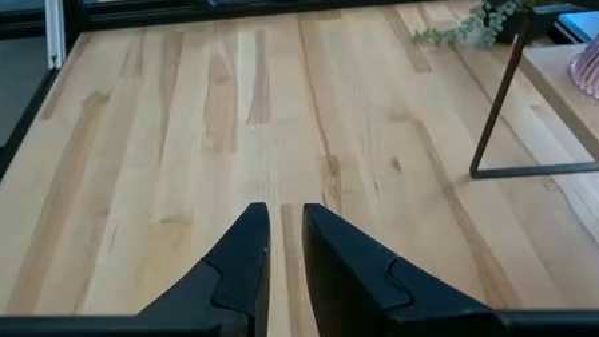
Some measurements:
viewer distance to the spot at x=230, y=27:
27.7 in
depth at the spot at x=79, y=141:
20.1 in
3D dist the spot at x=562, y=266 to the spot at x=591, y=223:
2.5 in
